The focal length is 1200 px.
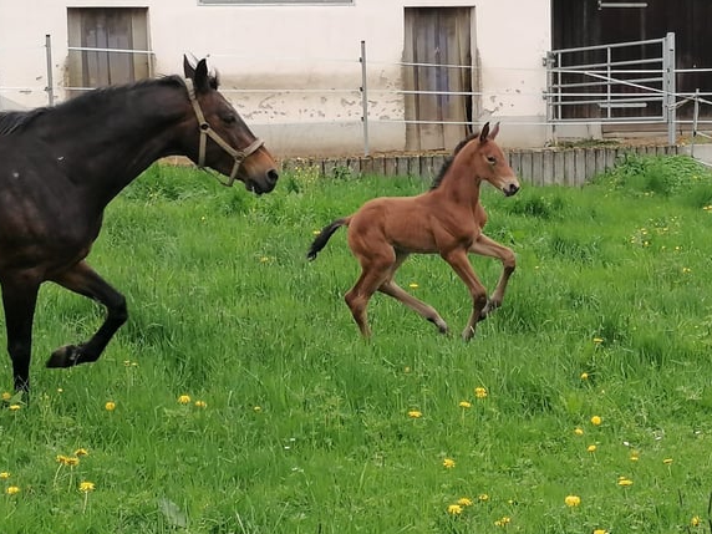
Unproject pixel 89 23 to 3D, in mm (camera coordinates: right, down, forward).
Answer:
(-4017, -3671, 18232)

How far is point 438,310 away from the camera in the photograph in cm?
930

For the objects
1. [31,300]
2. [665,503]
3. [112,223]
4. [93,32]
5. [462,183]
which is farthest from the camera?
[93,32]

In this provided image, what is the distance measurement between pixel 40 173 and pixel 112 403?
56.6 inches

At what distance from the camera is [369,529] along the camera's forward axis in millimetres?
5058

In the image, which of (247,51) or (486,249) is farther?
(247,51)

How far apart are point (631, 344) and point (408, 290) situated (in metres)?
2.30

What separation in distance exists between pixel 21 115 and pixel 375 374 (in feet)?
8.62

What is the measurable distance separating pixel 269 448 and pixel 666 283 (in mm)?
5020

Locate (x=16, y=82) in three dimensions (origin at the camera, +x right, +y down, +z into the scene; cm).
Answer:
(-489, -265, 1747)

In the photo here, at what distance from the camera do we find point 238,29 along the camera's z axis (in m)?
18.4

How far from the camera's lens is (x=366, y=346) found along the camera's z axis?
7872mm

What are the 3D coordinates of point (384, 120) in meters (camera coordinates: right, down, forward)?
(0.45, -2.33, 19.13)

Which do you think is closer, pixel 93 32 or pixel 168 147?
pixel 168 147

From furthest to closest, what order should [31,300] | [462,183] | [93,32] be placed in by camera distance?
[93,32] → [462,183] → [31,300]

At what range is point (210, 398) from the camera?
6905 mm

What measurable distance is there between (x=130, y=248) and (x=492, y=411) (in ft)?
17.1

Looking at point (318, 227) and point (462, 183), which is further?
point (318, 227)

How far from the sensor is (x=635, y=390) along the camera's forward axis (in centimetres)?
723

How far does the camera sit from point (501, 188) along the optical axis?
8.86m

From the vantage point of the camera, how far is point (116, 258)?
34.8 feet

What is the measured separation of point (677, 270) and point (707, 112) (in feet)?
43.1

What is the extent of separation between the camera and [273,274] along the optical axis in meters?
9.89
